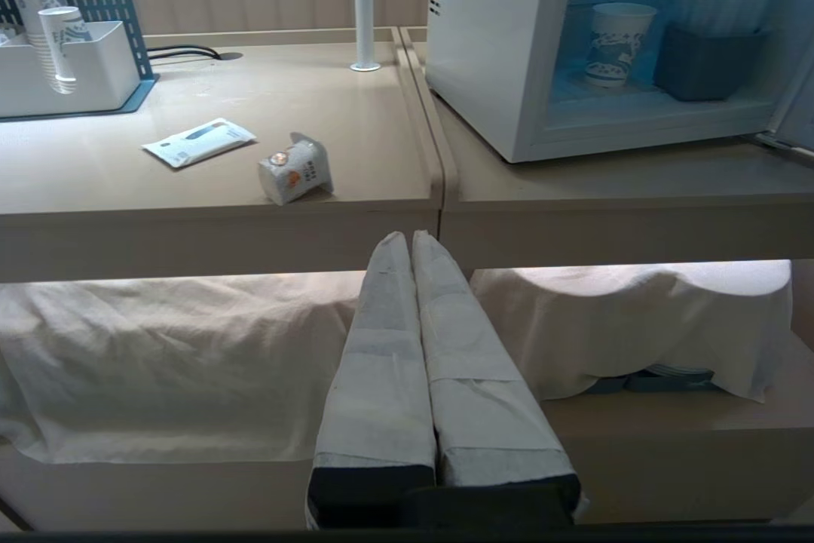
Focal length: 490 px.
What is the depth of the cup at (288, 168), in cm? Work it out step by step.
True size ≈ 7.5 cm
Edges: (258, 175), (328, 159)
Apparent size = sqrt((328 - 258)^2 + (175 - 159)^2) = 72 px
Distance from the camera = focal length * true size / apparent size = 490 * 7.5 / 72 = 51.0 cm
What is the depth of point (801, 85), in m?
0.570
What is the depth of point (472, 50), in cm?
62.1
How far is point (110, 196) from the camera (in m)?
0.563
